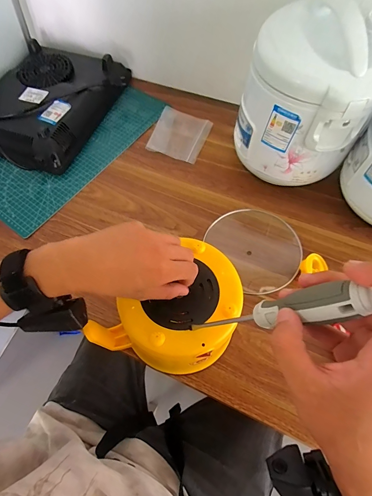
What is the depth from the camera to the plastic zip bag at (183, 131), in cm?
61.9
